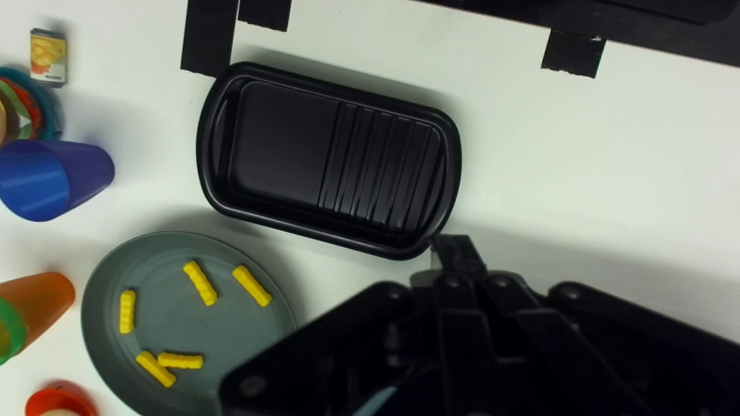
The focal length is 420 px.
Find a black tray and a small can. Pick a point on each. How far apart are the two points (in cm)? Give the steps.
Black tray: pixel (330, 158), depth ≈ 43.8 cm
Small can: pixel (47, 41), depth ≈ 42.3 cm
Gap in the image plane ≈ 30.2 cm
Depth gap = 43.8 - 42.3 = 1.5 cm
Distance = sqrt(gap in the image plane^2 + depth gap^2) = sqrt(30.2^2 + 1.5^2) = 30.2 cm
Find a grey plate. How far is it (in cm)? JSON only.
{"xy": [224, 331], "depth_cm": 49.7}
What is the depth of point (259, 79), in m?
0.401
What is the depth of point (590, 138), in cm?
40.5
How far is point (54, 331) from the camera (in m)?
0.528
